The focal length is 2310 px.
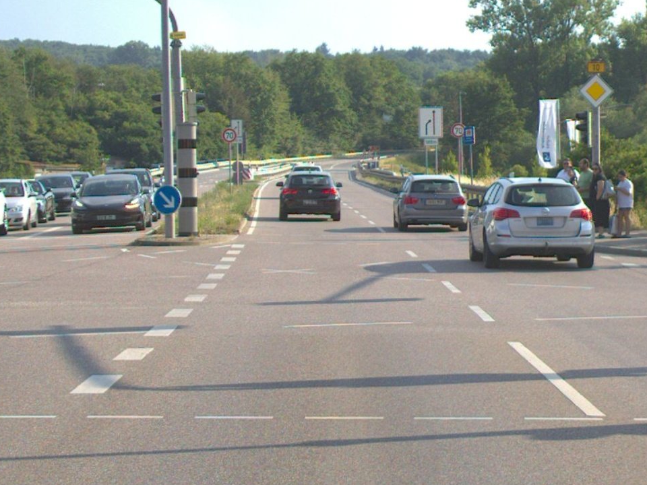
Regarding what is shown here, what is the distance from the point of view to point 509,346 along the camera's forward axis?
2093 cm

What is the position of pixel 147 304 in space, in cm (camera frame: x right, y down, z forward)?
(-205, 72, 2694)

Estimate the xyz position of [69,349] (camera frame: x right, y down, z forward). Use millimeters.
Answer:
(-2223, 928, 20304)

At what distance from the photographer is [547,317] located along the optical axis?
25.1 metres

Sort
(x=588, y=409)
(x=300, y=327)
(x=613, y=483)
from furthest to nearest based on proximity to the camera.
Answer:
(x=300, y=327)
(x=588, y=409)
(x=613, y=483)

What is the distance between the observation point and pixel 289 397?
16232 millimetres

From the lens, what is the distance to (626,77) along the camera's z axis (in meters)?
53.8

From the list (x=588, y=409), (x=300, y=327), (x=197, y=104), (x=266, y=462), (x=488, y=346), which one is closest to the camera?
(x=266, y=462)

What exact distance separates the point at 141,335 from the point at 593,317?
551 cm

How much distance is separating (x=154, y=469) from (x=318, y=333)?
10153 mm

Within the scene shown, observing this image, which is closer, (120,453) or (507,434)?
(120,453)

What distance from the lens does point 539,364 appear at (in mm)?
18952

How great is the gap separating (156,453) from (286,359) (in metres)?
6.31

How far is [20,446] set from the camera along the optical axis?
13.3 m

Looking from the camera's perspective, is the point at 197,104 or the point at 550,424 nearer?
the point at 550,424

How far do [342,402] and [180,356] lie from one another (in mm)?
4017

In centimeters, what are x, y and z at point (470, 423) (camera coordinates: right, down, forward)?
(92, 113, 1453)

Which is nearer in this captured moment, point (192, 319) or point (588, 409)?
point (588, 409)

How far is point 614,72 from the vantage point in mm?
53804

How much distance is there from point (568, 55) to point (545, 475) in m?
43.1

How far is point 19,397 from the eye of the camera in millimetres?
16186

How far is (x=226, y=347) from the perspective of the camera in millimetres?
20562

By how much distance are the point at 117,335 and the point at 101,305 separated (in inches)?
181
